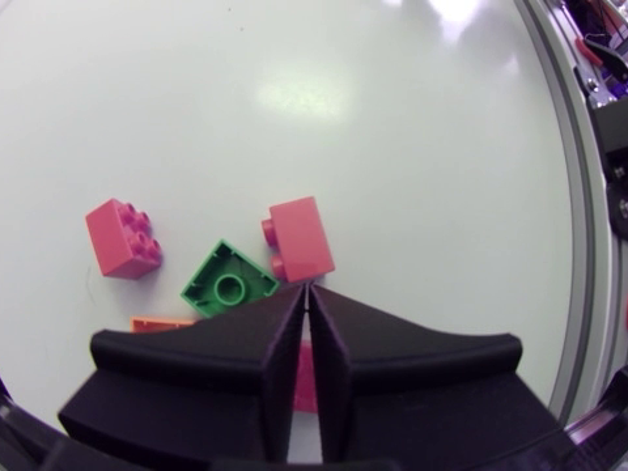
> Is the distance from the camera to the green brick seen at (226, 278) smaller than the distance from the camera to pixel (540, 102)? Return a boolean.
True
